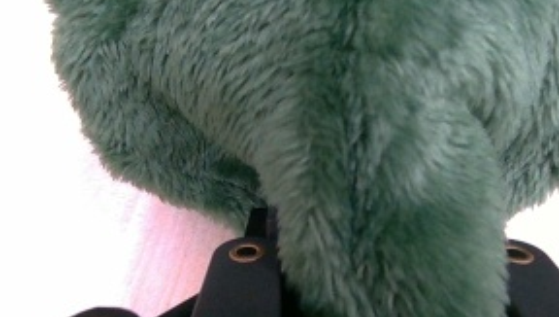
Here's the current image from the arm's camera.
Hey, which is nearer the camera, the spot at (336, 302) or the spot at (45, 82)?
Options: the spot at (45, 82) | the spot at (336, 302)
-> the spot at (336, 302)
Which sits closer to the camera, the spot at (202, 150) or the spot at (222, 284), in this frame?
Options: the spot at (202, 150) | the spot at (222, 284)
-> the spot at (222, 284)
Tell me the distance from the camera to the spot at (416, 294).
Options: 2.5 inches | 4.4 inches
-> 2.5 inches
Which sits closer to the camera, the spot at (86, 304) or the spot at (214, 74), in this frame?
Options: the spot at (214, 74) | the spot at (86, 304)
-> the spot at (214, 74)
Checking: how far is the spot at (202, 150) from the spot at (222, 284)?
Options: 5.5 inches | 1.2 inches | 2.6 inches
-> 1.2 inches
Not the pixel distance, the real one: how far is the spot at (336, 302) from the spot at (86, 304)?
Options: 6.4 inches | 3.7 inches
-> 3.7 inches
Estimate how far the spot at (45, 82) lies from the spot at (214, 74) in the physical scene.
Options: 5.1 inches | 3.6 inches
-> 3.6 inches
